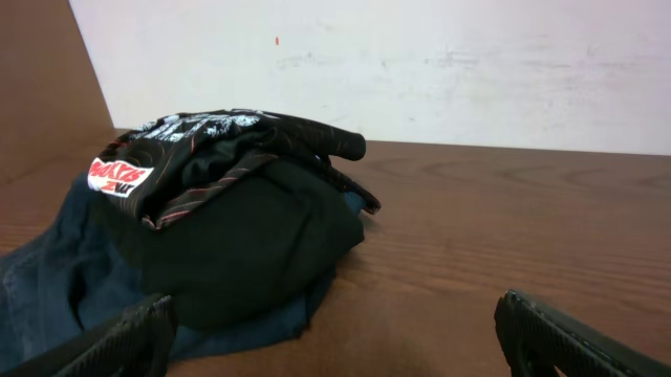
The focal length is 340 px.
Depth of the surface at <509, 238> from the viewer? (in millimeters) about 384 millimeters
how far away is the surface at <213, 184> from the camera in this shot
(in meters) about 0.234 meters
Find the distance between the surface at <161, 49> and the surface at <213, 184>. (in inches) about 19.2 inches
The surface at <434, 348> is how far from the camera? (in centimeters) about 26.9 centimeters
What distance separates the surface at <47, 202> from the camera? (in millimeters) about 456 millimeters
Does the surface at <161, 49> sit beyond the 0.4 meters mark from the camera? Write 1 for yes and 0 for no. 1
